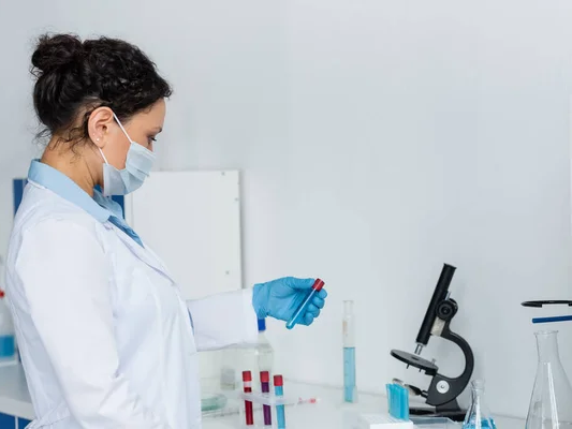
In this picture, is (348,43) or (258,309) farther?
(348,43)

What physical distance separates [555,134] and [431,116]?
307 mm

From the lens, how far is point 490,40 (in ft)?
6.05

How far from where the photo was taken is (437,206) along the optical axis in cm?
195

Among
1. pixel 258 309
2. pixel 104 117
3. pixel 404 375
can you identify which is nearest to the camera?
pixel 104 117

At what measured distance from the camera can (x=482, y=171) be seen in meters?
1.87

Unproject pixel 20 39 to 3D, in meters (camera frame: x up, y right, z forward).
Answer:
(0.62, -0.93, 3.14)

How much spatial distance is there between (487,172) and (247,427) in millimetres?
720

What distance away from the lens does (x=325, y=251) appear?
2.20 m

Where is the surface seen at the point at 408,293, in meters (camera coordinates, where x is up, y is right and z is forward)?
(-0.18, 0.28, 2.02)

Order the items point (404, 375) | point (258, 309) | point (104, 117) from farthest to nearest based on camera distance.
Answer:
point (404, 375) → point (258, 309) → point (104, 117)

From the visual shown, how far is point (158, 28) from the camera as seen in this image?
2576 millimetres

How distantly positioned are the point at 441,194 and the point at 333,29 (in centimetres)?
51

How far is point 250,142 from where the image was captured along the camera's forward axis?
236 cm

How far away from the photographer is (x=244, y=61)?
7.73ft

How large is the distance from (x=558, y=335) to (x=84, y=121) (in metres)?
0.98

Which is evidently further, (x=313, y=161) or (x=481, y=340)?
(x=313, y=161)

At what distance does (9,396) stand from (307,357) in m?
0.74

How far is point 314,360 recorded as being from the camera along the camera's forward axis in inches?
88.5

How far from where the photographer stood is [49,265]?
1.29m

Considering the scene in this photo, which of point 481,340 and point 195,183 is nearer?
point 481,340

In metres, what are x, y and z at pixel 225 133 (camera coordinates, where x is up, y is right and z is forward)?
(0.22, -0.16, 2.41)

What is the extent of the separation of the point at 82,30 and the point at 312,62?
1005 millimetres
